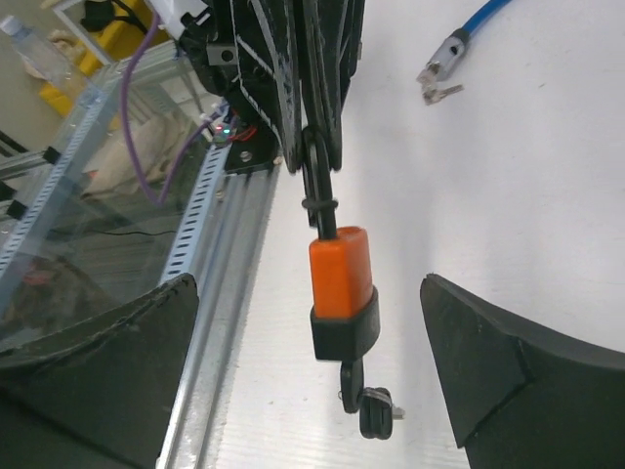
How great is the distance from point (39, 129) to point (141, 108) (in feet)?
6.065

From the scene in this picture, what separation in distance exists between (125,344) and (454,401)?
9.5cm

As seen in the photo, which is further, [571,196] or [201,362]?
[201,362]

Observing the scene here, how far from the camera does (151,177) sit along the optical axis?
0.858 meters

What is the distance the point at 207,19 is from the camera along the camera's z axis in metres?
0.380

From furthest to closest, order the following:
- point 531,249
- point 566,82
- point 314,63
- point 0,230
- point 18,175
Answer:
point 18,175 > point 0,230 > point 566,82 > point 531,249 > point 314,63

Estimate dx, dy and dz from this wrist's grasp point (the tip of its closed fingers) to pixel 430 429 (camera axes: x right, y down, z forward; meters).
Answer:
(0.077, 0.108, 0.097)

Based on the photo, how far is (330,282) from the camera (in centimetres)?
12.9

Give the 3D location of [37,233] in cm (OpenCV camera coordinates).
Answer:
(-45.6, -0.7, 62.0)

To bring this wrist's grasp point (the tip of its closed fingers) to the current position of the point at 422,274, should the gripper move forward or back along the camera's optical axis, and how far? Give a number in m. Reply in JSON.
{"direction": "forward", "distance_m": 0.156}

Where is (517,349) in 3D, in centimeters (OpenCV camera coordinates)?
(4.4, 2.4, 8.1)

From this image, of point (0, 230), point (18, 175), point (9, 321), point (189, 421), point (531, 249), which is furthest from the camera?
point (18, 175)

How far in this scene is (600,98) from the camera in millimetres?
325

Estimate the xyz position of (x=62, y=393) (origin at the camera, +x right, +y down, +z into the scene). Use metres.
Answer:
(-0.046, 0.028, 0.068)

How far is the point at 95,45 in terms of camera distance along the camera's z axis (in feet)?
6.929

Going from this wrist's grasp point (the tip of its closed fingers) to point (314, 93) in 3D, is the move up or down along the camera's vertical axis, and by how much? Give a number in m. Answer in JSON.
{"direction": "up", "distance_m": 0.070}

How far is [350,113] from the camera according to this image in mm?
444

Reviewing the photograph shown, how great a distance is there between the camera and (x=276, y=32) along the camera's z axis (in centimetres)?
13.6

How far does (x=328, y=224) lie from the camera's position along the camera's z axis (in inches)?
5.14

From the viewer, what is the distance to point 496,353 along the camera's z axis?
0.090 meters

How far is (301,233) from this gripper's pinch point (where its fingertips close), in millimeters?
229

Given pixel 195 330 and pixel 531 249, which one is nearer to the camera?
pixel 531 249

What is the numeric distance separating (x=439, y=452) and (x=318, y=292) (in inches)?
6.93

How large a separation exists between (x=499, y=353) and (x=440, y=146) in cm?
31.0

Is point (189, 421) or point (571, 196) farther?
point (189, 421)

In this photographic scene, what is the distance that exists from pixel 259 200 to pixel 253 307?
0.131 meters

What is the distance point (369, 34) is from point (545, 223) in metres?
0.362
